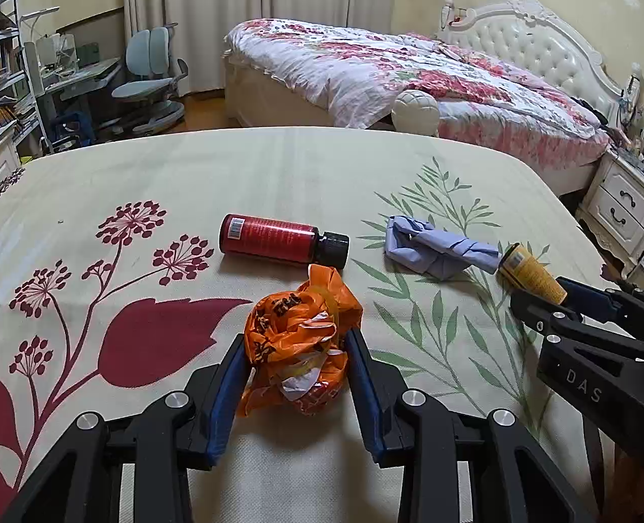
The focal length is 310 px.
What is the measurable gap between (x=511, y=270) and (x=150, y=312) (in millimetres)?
216

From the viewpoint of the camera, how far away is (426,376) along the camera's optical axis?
13.4 centimetres

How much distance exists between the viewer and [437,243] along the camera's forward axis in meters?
0.173

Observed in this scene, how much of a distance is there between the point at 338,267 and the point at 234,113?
6.905ft

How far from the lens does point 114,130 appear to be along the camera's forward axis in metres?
1.741

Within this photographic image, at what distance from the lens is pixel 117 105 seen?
1899mm

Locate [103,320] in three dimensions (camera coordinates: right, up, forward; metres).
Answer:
(-0.119, -0.032, 0.137)

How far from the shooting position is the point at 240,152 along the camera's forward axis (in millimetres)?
277

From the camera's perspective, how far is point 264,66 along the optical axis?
959 millimetres

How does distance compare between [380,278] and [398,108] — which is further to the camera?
[398,108]

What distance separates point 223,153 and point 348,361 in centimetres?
24.5

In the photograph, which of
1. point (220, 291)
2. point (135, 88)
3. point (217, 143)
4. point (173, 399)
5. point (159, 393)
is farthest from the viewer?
point (135, 88)

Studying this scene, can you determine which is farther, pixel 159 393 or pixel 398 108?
pixel 398 108

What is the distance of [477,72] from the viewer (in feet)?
3.380

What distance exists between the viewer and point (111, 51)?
65.24 inches

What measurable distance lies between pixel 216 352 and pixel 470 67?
1530mm

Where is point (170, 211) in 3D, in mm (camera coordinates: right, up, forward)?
(-112, 38, 208)

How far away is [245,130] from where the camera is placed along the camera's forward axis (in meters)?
0.315

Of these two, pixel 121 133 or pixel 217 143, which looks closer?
pixel 217 143

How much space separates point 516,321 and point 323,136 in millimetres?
256

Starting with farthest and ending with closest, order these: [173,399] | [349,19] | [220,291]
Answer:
[349,19] > [220,291] > [173,399]

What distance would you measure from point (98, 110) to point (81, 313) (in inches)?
107.76

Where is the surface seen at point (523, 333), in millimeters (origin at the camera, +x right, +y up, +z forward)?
(122, -42, 155)
